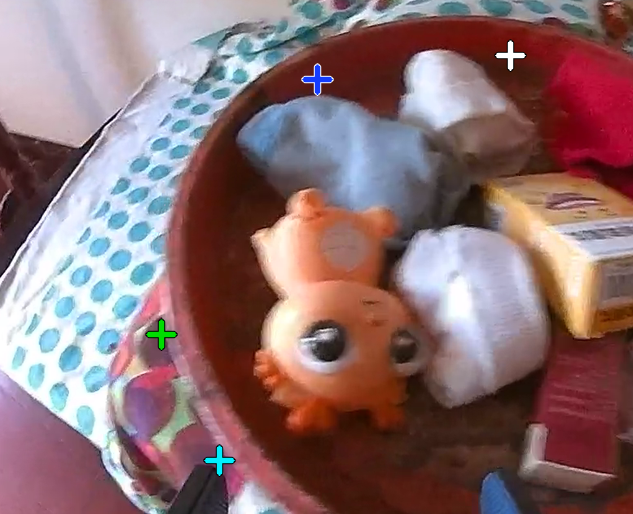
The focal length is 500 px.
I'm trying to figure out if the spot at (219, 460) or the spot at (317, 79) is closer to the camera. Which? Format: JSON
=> {"value": "spot at (219, 460)"}
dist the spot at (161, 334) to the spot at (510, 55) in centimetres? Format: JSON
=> {"value_cm": 26.7}
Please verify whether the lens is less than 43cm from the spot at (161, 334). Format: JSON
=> {"value": true}
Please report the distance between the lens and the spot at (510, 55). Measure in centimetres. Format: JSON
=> {"value_cm": 29.2}
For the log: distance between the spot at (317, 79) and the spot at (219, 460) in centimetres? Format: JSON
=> {"value_cm": 20.6}
